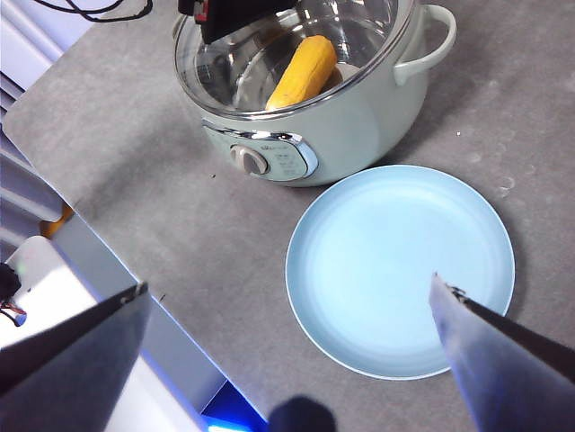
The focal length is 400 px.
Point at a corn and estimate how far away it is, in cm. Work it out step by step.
Pixel: (312, 63)
Opposite edges: (286, 68), (321, 87)
Size in pixels = √((321 - 286)² + (87 - 68)²) = 40 px
Real size ≈ 4.1 cm
Depth = focal length × real size / size in pixels = 400 × 4.1 / 40 = 41.0 cm
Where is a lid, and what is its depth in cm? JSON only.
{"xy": [230, 76], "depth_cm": 46.7}
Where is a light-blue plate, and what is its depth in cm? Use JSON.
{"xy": [370, 242], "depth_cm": 40.2}
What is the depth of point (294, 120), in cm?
34.3
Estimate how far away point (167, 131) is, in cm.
57.4
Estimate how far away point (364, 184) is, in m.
0.419
